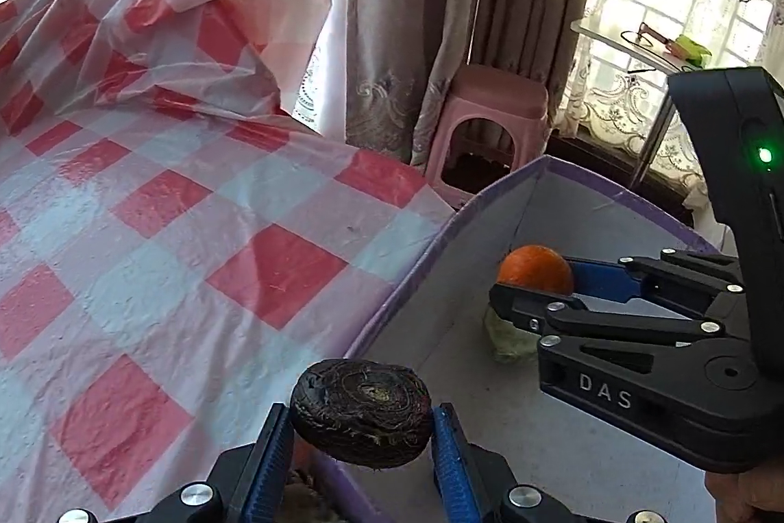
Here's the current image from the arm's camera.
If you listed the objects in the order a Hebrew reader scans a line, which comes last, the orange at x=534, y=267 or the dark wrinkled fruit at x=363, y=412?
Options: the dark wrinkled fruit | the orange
the dark wrinkled fruit
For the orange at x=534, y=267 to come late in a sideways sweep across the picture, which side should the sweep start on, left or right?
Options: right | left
left
